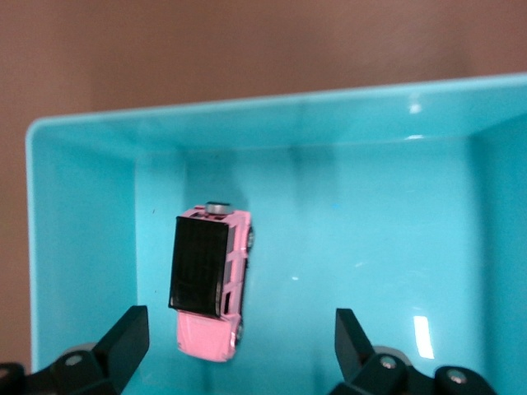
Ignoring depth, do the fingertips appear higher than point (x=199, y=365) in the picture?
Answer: yes
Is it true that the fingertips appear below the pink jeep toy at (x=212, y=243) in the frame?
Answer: yes
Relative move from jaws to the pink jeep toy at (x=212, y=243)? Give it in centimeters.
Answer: left by 2.4 cm, up by 2.4 cm, forward by 5.5 cm
